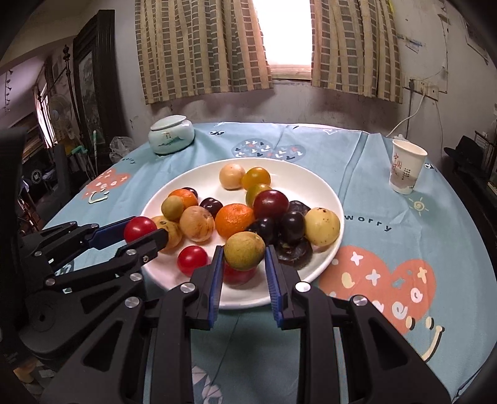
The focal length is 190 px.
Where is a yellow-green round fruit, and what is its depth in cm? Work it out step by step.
Location: (171, 208)
Opposite edges: (172, 195), (172, 220)
Size in pixels = 220 − 195 = 25 px
Physical size ≈ 2.8 cm
Distance = focal length × physical size ÷ size in pixels = 190 × 2.8 ÷ 25 = 21.3 cm
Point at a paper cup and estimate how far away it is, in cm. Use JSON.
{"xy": [408, 156], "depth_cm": 21.9}
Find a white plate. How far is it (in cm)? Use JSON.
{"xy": [295, 181], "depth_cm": 28.3}
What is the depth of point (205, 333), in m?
0.14
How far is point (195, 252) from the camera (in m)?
0.18
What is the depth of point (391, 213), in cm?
22.6
